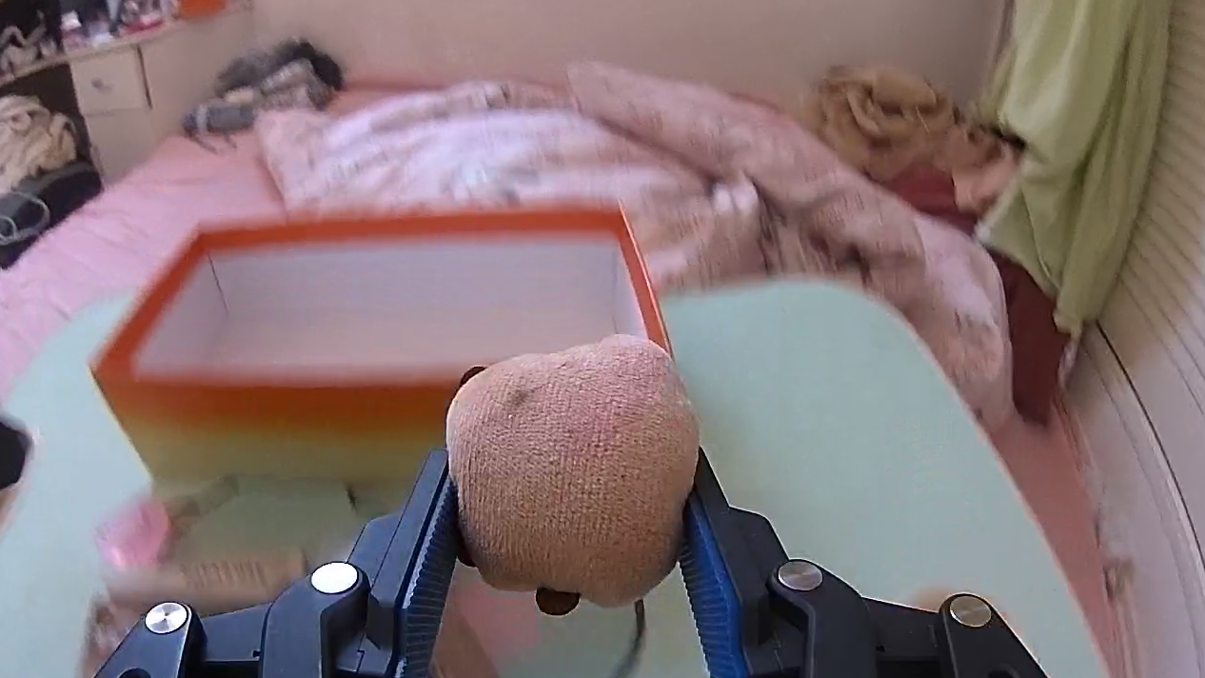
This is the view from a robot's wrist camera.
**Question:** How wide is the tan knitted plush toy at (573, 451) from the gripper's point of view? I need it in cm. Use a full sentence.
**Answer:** The width across the tan knitted plush toy at (573, 451) works out to 4.3cm.

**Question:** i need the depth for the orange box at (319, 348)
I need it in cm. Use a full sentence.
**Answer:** In camera coordinates, the orange box at (319, 348) has a depth of 30.1cm.

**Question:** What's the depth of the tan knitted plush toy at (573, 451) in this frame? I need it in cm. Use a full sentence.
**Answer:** The distance between the lens and the tan knitted plush toy at (573, 451) is 9.6cm.

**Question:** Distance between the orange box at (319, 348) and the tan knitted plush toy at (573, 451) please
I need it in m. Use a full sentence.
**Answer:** In the real scene, the orange box at (319, 348) and the tan knitted plush toy at (573, 451) are separated by 0.247m, point to point.

